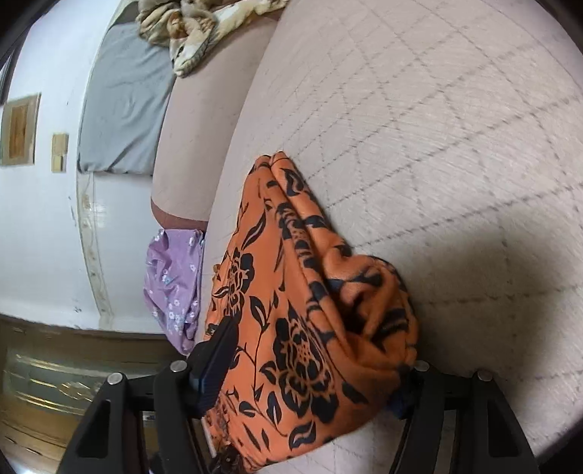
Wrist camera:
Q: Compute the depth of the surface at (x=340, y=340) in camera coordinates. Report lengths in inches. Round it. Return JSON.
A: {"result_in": 3}
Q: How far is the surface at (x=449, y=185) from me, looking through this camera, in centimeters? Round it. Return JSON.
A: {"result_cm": 9}
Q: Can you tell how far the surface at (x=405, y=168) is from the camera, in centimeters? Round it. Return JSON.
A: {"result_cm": 11}
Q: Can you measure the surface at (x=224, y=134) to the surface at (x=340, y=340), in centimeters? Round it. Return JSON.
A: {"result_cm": 61}
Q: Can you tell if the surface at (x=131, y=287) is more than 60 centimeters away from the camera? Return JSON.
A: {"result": true}
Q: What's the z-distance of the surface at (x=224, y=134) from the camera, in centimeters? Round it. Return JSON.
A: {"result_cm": 56}
